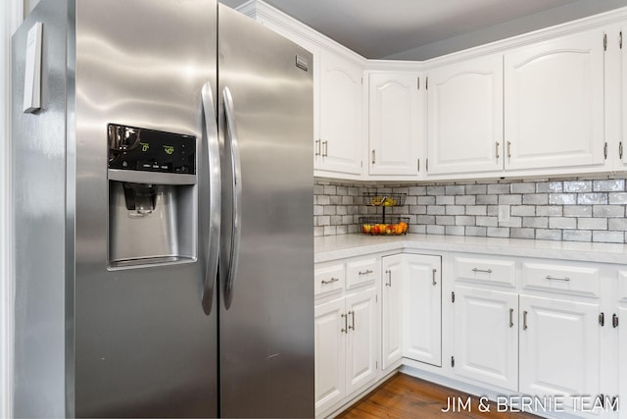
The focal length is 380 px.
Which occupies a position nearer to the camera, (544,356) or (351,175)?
(544,356)

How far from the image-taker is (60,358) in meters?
0.88

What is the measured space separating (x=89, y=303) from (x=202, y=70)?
2.21ft

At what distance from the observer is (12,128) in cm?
135

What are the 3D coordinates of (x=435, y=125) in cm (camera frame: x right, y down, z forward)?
(88, -61, 273)

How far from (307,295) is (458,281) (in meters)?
1.27

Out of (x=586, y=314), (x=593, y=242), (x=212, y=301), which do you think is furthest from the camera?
(x=593, y=242)

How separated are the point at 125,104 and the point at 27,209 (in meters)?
0.50

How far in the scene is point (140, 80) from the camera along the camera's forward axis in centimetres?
94

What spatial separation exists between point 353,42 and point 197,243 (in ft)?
8.15

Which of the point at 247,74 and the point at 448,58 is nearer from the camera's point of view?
the point at 247,74

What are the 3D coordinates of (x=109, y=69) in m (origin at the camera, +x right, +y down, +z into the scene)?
(-0.48, -0.33, 0.88)

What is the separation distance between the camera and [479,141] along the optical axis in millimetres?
2529

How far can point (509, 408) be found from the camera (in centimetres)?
217

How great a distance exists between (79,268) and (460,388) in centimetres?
234

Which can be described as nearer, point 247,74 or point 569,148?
point 247,74

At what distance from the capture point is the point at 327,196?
2.88 metres

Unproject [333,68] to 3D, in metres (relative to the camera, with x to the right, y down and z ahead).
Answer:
(0.13, -0.89, 2.37)

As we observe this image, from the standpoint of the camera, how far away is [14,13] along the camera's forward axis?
1.37 metres

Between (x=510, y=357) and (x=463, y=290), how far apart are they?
0.43 metres

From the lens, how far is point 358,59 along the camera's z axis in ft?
8.50

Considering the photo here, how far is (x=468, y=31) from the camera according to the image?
2840mm

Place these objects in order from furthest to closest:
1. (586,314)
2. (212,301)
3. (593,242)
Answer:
(593,242)
(586,314)
(212,301)
